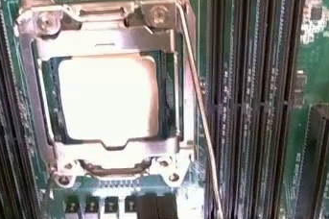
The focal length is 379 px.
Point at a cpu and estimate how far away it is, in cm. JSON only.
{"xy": [107, 96], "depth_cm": 16.8}
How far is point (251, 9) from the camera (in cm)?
15.5
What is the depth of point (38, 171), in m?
0.20
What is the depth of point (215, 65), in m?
0.17
